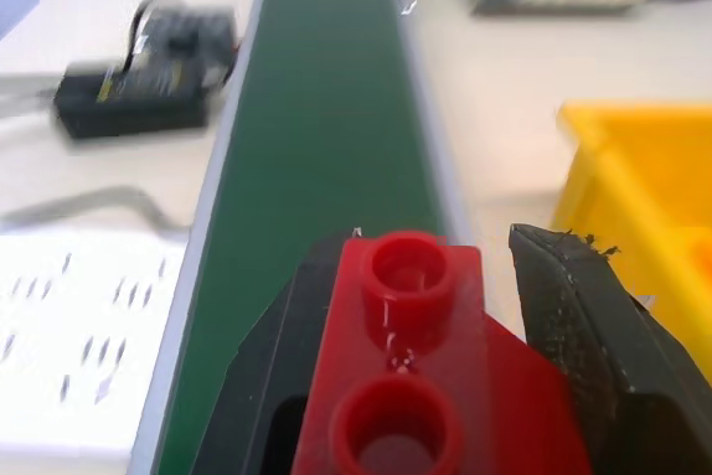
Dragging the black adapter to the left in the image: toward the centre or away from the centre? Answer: away from the centre
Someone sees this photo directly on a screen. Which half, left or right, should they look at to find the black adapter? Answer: left
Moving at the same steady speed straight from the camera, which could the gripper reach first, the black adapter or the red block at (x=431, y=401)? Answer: the red block
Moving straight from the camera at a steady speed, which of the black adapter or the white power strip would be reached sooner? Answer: the white power strip
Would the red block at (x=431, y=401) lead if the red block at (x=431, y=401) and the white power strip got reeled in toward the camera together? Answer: yes
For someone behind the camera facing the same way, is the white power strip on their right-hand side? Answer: no
